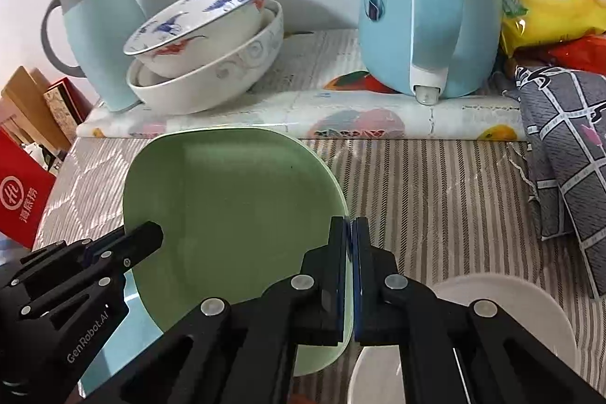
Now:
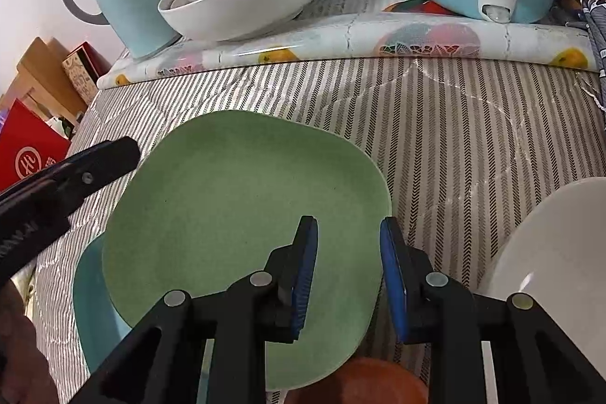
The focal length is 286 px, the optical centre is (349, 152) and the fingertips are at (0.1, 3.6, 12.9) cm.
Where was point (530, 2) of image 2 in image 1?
[462, 78]
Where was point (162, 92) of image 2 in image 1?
[134, 151]
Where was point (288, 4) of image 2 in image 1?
[236, 86]
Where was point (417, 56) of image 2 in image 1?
[348, 138]
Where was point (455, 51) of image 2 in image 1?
[381, 135]
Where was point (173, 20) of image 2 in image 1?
[140, 95]
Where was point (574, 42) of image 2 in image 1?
[503, 118]
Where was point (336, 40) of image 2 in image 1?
[276, 125]
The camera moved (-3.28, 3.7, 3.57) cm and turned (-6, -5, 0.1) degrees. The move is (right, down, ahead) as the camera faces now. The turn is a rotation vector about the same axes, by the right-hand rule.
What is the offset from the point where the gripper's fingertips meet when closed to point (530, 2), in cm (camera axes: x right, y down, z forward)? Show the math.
Same point in image 1: (462, 78)
Lens distortion: too large to triangulate
Depth by eye ≈ 18.2 cm
Right of the camera ≈ 15.3 cm
Down from the camera ≈ -12.8 cm
From the fingertips = (right, down, depth) - fingertips = (15.3, -12.8, 18.2) - (0.1, 3.6, 12.9) = (15.2, -16.4, 5.3) cm
Would the fingertips close on that exact spot? no
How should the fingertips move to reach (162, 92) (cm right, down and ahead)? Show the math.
Same point in image 1: (134, 151)
Lens distortion: too large to triangulate
Depth by eye ≈ 26.5 cm
Right of the camera ≈ -20.8 cm
Down from the camera ≈ -6.7 cm
From the fingertips = (right, down, depth) - fingertips = (-20.8, -6.7, 26.5) - (0.1, 3.6, 12.9) = (-20.9, -10.3, 13.6) cm
Would the fingertips close on that exact spot? no
